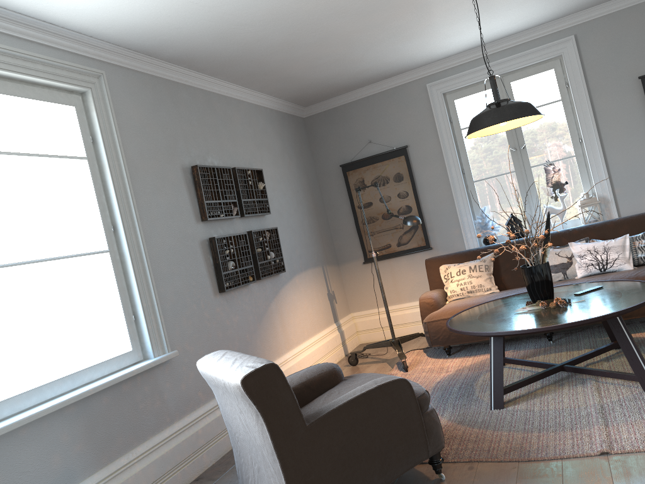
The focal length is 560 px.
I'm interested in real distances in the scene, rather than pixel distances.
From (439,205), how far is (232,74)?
101 inches

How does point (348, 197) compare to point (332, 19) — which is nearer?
point (332, 19)

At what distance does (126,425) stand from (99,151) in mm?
1600

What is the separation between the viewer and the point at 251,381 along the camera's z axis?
221 centimetres

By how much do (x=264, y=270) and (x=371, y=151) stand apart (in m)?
2.16

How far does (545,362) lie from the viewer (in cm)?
372

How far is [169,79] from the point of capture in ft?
13.6

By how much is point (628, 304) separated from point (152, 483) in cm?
281

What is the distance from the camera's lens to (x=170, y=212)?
381cm

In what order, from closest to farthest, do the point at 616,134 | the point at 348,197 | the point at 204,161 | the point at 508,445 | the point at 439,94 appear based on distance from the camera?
1. the point at 508,445
2. the point at 204,161
3. the point at 616,134
4. the point at 439,94
5. the point at 348,197

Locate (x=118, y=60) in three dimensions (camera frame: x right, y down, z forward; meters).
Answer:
(-1.33, -1.15, 3.63)

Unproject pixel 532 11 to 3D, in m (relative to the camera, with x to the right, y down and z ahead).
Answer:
(1.82, -1.97, 4.83)

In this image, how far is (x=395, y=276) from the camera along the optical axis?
6.14 m

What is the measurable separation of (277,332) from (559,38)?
3.82 m

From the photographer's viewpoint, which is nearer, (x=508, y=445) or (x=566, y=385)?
(x=508, y=445)

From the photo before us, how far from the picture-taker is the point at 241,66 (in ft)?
14.7

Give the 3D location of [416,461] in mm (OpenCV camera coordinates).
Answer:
(416, 993, 2486)

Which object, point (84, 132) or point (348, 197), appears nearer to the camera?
point (84, 132)

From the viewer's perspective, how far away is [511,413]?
3.19 metres

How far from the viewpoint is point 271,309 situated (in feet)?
15.6

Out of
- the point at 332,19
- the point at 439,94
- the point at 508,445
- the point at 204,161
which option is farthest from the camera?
the point at 439,94

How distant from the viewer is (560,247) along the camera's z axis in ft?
15.6

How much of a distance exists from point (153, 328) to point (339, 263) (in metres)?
3.24
